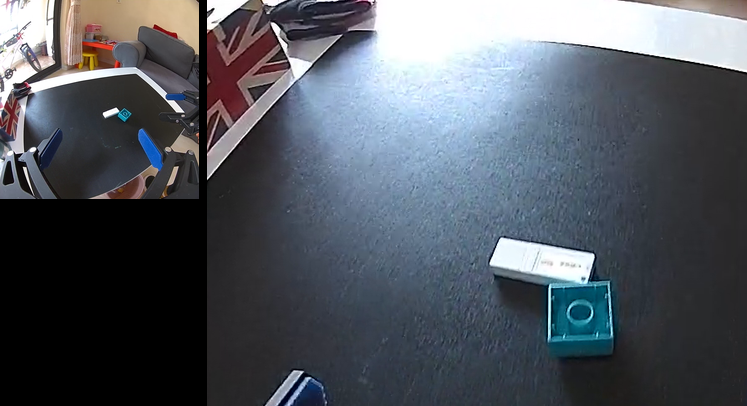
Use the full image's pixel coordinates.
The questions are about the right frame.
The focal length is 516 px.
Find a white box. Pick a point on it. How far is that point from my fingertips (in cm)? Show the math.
Where the fingertips would meet: at (540, 373), depth ~ 12.9 cm
White box: at (542, 261), depth ~ 28.5 cm
Forward = object depth - fingertip depth = 28.5 - 12.9 = 15.6 cm
Right of the fingertips ~ 0.3 cm
Down from the fingertips ~ -2.0 cm
Distance = sqrt(forward**2 + right**2 + down**2) = sqrt(15.6**2 + 0.3**2 + (-2.0)**2) = 15.7 cm
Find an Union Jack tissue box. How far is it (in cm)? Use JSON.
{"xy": [209, 81], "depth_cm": 39.4}
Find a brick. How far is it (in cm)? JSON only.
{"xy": [580, 320], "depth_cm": 25.1}
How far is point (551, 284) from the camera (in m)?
0.26
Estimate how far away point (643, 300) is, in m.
0.27
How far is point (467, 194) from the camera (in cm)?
33.6
